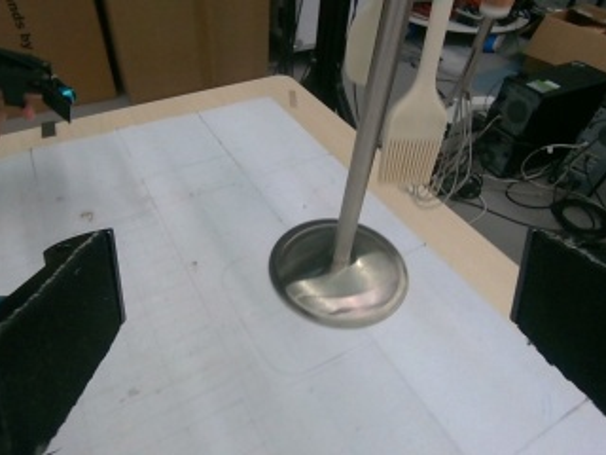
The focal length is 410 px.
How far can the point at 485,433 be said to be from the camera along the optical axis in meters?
0.34

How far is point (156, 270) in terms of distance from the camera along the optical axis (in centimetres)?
42.4

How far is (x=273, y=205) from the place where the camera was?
0.51m

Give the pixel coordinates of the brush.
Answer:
(415, 122)

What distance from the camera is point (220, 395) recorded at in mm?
337

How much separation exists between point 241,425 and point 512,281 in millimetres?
322

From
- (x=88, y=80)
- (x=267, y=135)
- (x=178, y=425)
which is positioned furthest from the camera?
(x=88, y=80)

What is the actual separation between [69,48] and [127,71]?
0.811 feet

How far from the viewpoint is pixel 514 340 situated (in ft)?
1.31

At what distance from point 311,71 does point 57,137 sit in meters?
1.09

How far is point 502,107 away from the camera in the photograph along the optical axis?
1580 millimetres

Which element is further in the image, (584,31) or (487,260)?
(584,31)

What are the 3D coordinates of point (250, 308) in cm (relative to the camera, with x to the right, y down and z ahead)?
(-5.2, 7.9, 40.1)

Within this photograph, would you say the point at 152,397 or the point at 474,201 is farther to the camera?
the point at 474,201

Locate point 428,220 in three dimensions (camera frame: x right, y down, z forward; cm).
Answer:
(15.3, -0.8, 51.8)

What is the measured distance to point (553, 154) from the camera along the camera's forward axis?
5.174 feet

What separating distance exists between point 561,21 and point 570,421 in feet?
8.10

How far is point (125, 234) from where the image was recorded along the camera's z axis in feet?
1.50
